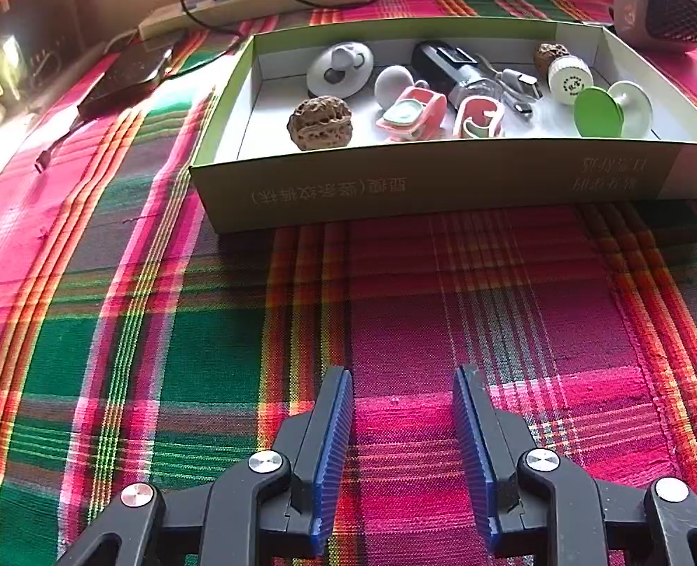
Q: Is the white disc holder seen at (340, 67) or is the brown walnut seen at (321, 123) the farther one from the camera?
(a) the brown walnut (b) the white disc holder
A: (b)
Q: quick q: the black gadget seen at (447, 64) under 9 centimetres from the cam?
(a) No (b) Yes
A: (a)
Q: What's farther from the viewpoint: the shallow green-and-white cardboard box seen at (443, 186) or the spot at (340, 26)?
(a) the shallow green-and-white cardboard box seen at (443, 186) (b) the spot at (340, 26)
A: (b)
Q: Distance of the spot at (403, 43) from camera < 30 centimetres?
(a) Yes (b) No
A: (a)
